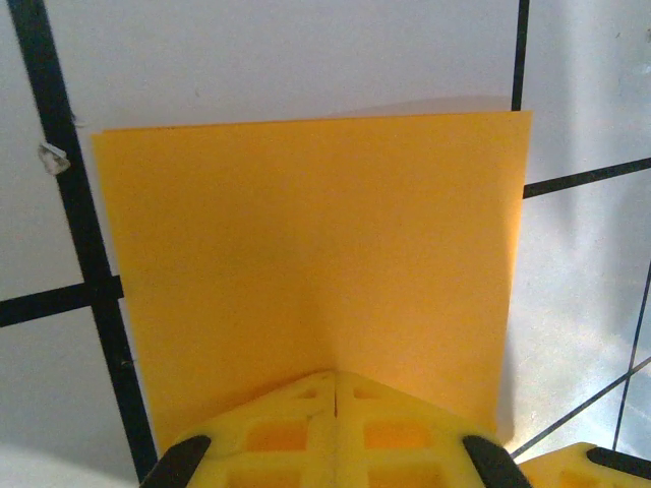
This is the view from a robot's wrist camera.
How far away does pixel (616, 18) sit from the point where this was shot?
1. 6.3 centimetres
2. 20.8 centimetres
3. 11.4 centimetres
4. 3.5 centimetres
3. 11.4 centimetres
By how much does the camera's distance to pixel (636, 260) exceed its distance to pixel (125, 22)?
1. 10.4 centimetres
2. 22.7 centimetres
1. 10.4 centimetres
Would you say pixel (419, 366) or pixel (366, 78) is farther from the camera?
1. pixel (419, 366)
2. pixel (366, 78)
1. pixel (419, 366)
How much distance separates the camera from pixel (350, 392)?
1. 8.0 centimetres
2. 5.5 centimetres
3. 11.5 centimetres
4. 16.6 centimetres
1. 8.0 centimetres
